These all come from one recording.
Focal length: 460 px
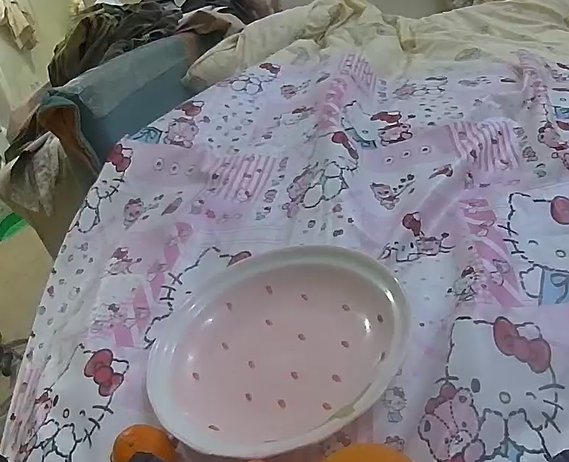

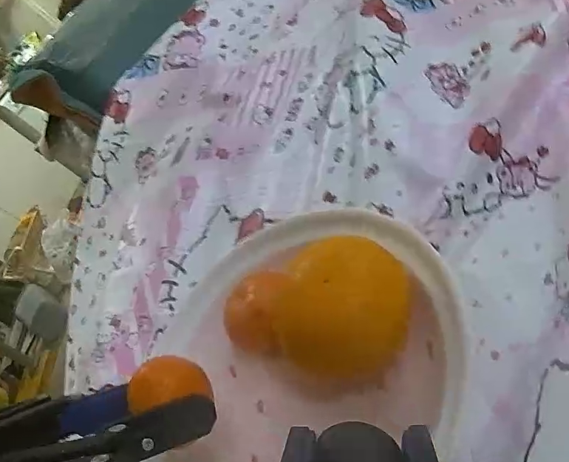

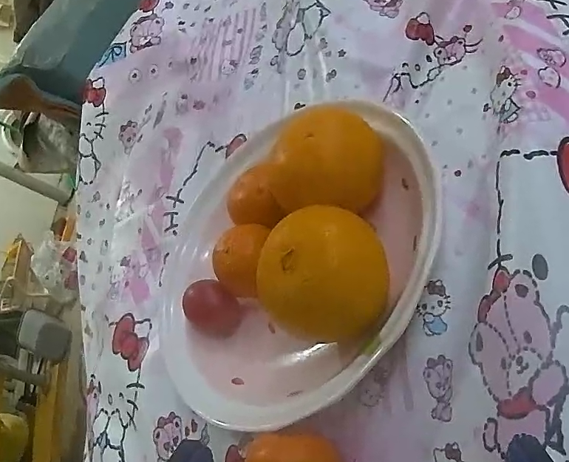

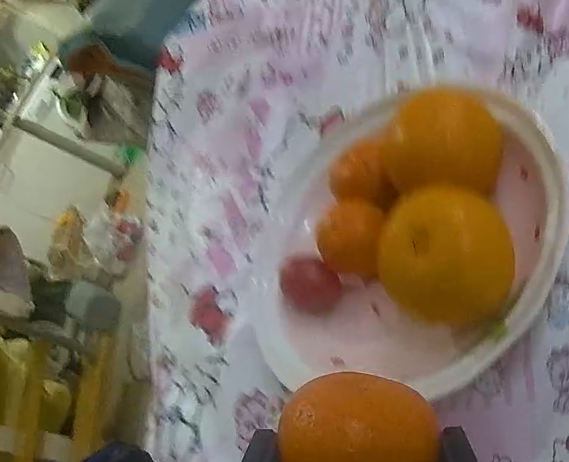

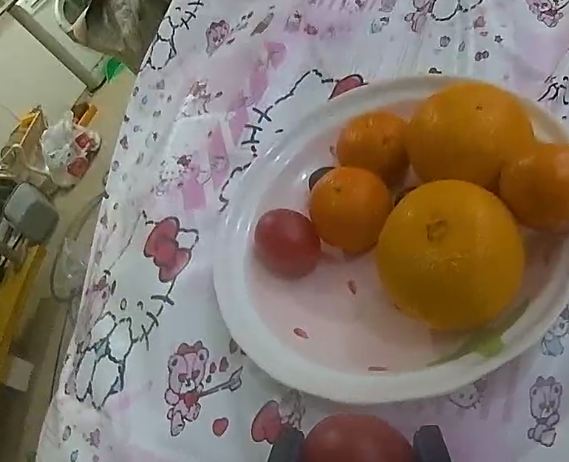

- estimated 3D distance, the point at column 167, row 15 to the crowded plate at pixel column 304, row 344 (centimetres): 40.5
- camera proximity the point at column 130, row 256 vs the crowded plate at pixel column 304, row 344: crowded plate at pixel column 304, row 344
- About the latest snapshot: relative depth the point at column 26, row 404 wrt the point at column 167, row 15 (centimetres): 78.0
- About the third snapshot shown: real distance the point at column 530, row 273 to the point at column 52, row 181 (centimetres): 290.9
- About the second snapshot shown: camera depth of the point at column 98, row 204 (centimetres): 46.8
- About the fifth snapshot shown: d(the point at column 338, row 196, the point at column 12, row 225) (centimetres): 194.4
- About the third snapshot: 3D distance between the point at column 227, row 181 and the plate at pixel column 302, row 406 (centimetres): 18.0
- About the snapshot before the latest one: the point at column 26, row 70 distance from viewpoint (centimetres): 254.2
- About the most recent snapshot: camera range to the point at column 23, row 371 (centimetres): 128.6
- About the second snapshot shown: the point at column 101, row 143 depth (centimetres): 47.3
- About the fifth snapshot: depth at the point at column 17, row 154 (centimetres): 179.1
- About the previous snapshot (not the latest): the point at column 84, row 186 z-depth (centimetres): 257.0
